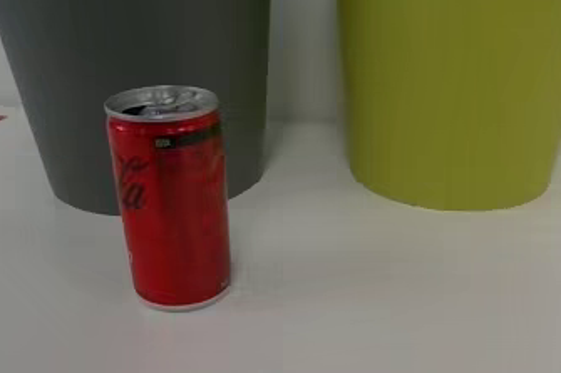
1. Could you tell me how long the can is in the real world?
11.2 cm
2. Before the grasp: does the can fit within a 2 cm grip aperture? Write 1 for yes and 0 for no.
0
